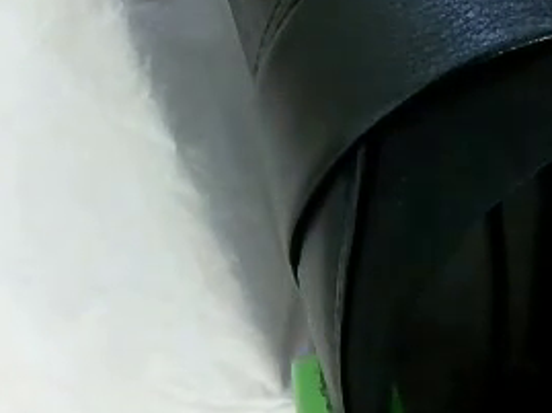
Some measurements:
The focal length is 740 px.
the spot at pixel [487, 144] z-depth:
9 cm
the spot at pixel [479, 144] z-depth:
9 cm
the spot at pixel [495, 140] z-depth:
9 cm
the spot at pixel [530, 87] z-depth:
9 cm
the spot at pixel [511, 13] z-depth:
9 cm
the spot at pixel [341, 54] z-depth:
10 cm
